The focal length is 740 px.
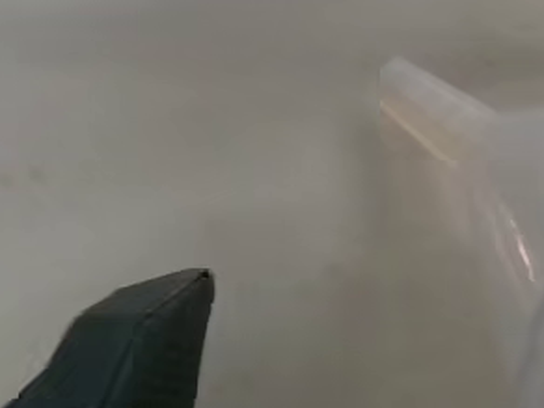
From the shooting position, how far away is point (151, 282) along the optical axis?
96 millimetres

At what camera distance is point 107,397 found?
0.067 m

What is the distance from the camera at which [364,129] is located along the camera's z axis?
13.7 cm

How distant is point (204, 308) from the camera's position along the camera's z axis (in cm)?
9.6

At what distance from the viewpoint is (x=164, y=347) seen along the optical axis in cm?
8.1

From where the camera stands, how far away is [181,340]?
8.8 cm

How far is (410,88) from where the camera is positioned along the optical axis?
13.8 cm

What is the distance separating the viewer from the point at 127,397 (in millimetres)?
69

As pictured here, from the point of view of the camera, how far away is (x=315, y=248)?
12.1 centimetres
